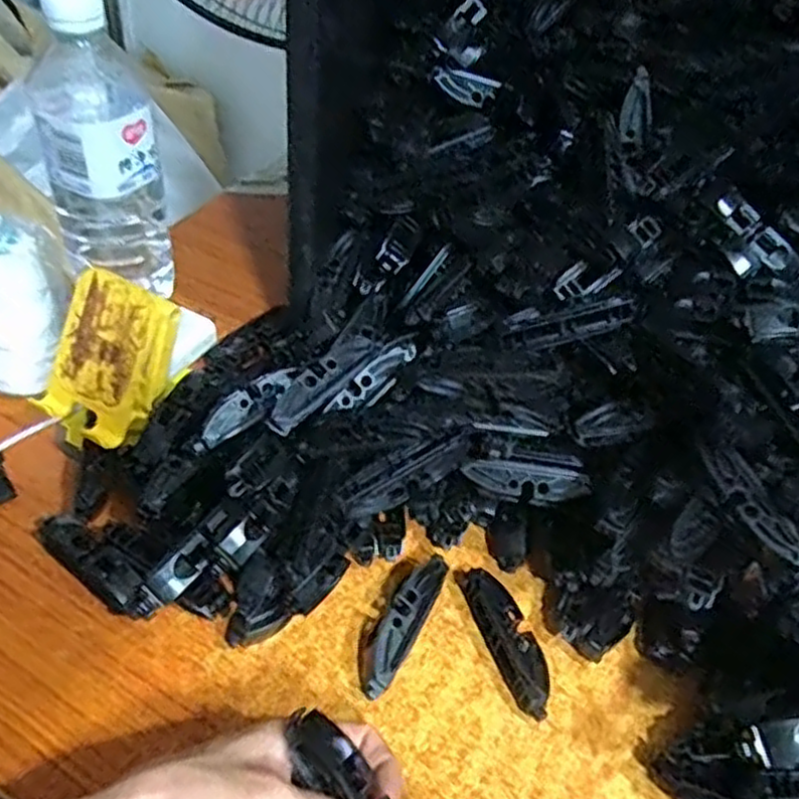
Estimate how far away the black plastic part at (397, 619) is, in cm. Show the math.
Opposite edges: (439, 555), (360, 687)
True span ≈ 7.8 cm
Apparent span = √((439 - 360)² + (687 - 555)²) = 154 px
Focal length ≈ 740 px
Depth = focal length × true span / apparent span = 740 × 7.8 / 154 = 37.5 cm
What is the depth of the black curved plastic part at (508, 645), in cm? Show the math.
Opposite edges: (469, 568), (544, 718)
True span ≈ 8.6 cm
Apparent span = √((544 - 469)² + (718 - 568)²) = 168 px
Depth = focal length × true span / apparent span = 740 × 8.6 / 168 = 37.9 cm
